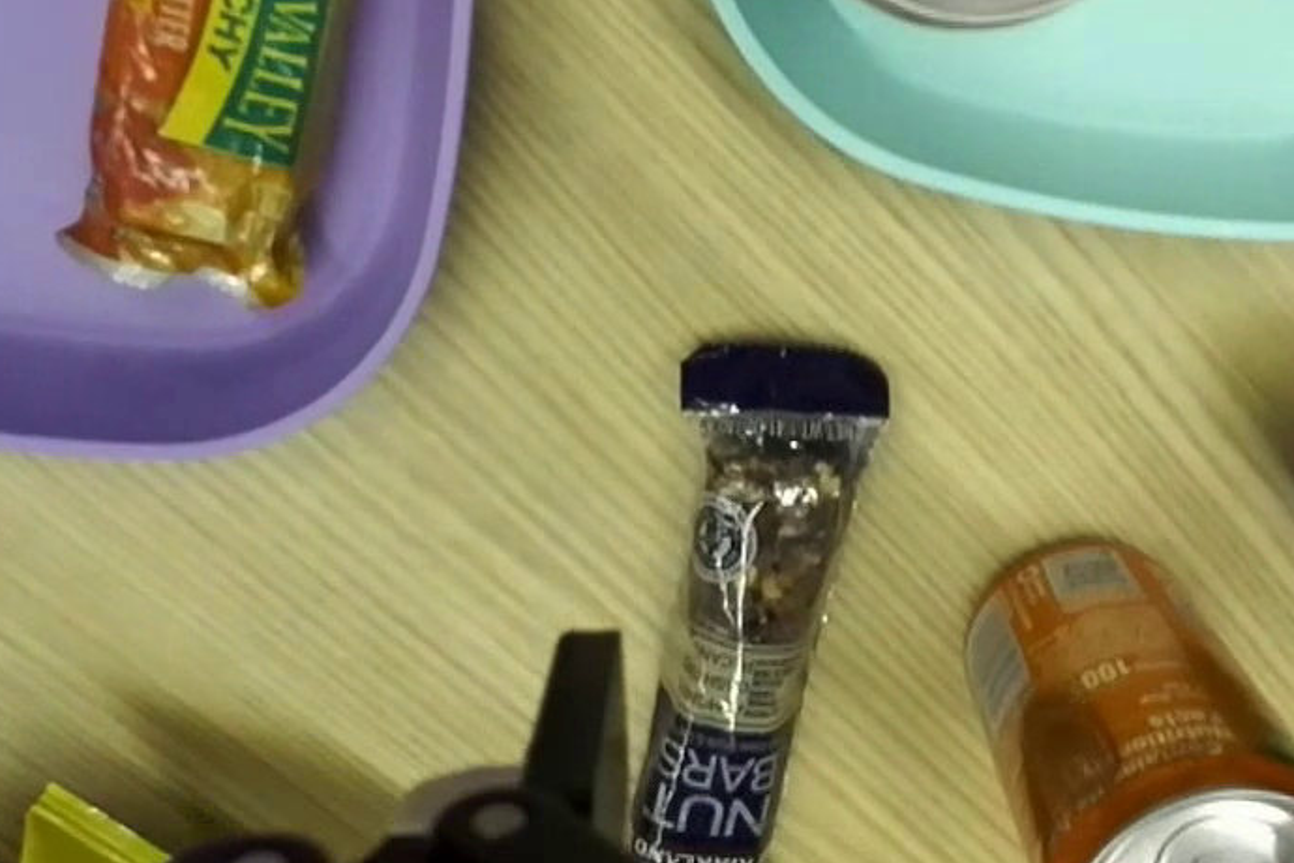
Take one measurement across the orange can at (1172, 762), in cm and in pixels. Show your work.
Real span ≈ 5.1 cm
Endpoints: (1013, 815), (1276, 728)
Span in the image = √((1276 − 1013)² + (815 − 728)²) = 277 px
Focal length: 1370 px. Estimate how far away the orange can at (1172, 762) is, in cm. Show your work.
Distance from the camera = focal length × real span ÷ span in the image = 1370 × 5.1 ÷ 277 = 25.2 cm
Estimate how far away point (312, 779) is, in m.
0.35
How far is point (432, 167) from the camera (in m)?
0.26
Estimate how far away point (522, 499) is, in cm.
31.8
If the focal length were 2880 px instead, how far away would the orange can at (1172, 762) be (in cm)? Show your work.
Distance from the camera = focal length × real span ÷ span in the image = 2880 × 5.1 ÷ 277 = 53.0 cm
